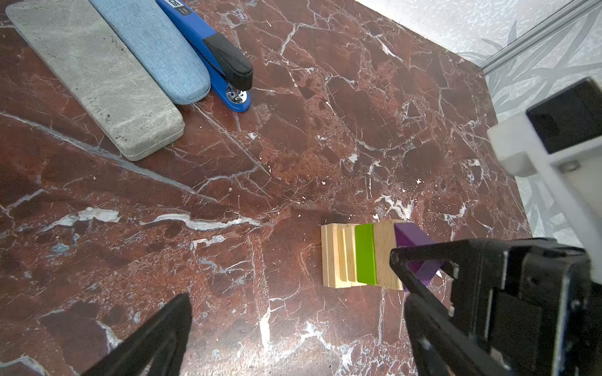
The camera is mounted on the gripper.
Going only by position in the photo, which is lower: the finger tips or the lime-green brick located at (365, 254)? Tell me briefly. In the photo, the finger tips appear lower than the lime-green brick located at (365, 254).
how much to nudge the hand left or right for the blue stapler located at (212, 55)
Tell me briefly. That's 4.0in left.
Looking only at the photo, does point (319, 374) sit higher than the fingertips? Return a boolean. False.
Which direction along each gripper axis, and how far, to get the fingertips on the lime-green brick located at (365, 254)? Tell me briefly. It's 3.0in right, 3.1in down and 4.6in forward in the gripper's frame.
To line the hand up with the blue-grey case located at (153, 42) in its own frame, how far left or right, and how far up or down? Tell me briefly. It's 6.3in left and 4.6in up in the gripper's frame.
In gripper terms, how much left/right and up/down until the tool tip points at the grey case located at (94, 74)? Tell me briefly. You'd go 7.8in left and 3.5in up.
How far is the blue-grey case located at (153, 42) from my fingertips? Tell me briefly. It measures 11.7in.
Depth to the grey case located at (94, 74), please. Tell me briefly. Approximately 8.2in.
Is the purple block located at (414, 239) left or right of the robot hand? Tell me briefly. Looks like right.
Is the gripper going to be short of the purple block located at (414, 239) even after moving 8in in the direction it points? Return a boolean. False
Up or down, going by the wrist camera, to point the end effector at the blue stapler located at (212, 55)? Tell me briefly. Up, in the image.
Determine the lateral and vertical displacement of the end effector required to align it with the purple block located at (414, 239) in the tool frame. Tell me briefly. The gripper should go 4.3in right and 1.7in down.
